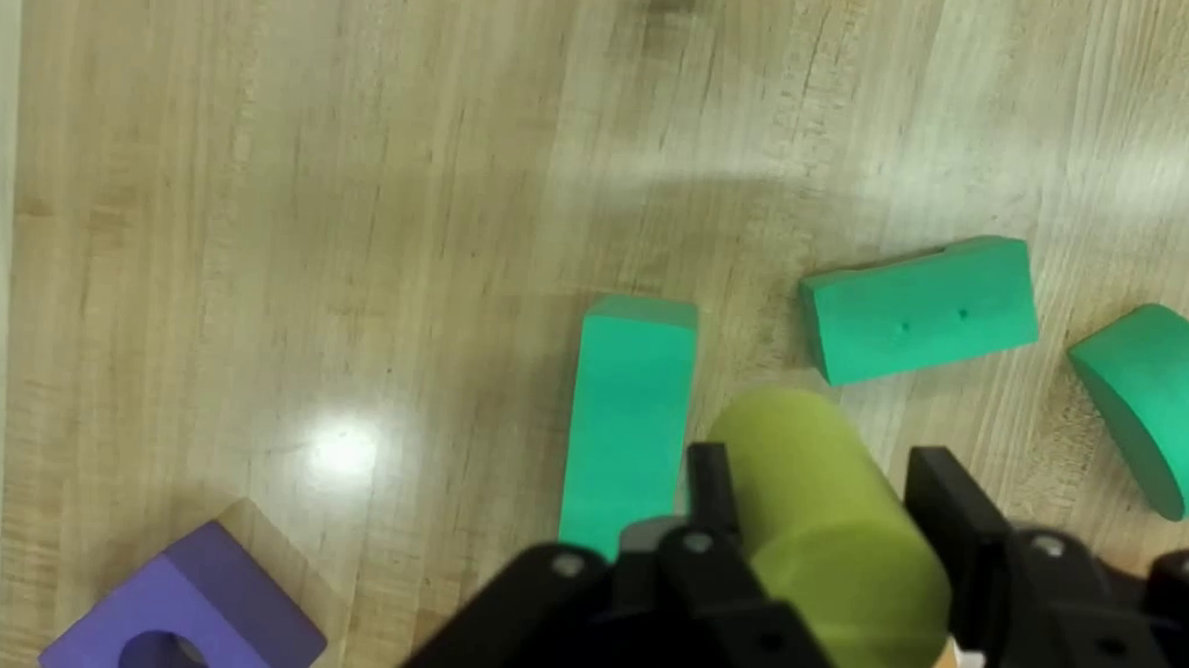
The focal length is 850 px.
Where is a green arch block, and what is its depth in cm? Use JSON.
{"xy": [629, 417], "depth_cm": 27.2}
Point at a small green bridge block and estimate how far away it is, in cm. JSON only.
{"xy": [922, 308], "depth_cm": 30.0}
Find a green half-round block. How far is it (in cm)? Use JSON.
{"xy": [1183, 413], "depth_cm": 30.0}
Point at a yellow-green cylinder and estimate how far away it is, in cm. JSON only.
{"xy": [842, 556], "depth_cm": 14.3}
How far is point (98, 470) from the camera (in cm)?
37.2
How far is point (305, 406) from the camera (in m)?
0.359
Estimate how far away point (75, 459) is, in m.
0.371
